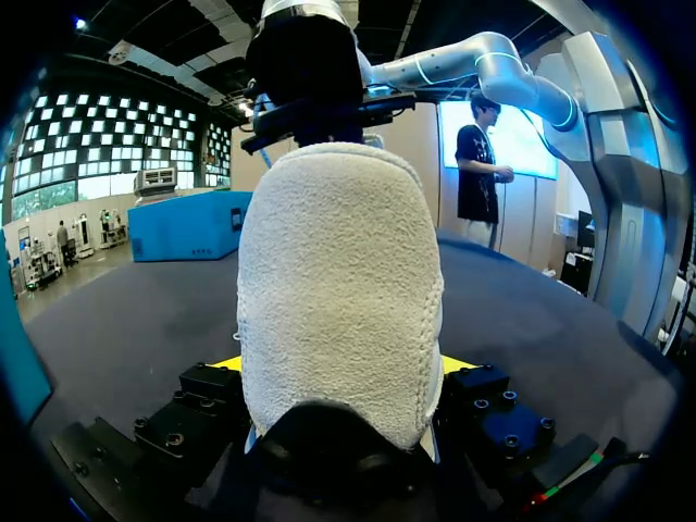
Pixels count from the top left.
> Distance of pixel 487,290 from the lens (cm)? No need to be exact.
Roughly 27 cm.
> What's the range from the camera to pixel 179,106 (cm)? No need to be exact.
The depth is 403 cm.
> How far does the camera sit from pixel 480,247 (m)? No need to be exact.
Looks like 0.54 m.
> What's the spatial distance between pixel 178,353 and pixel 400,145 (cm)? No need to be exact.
I get 233 cm.
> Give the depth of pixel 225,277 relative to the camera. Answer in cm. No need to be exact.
Close to 33 cm.
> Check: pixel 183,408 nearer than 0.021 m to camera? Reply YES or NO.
NO
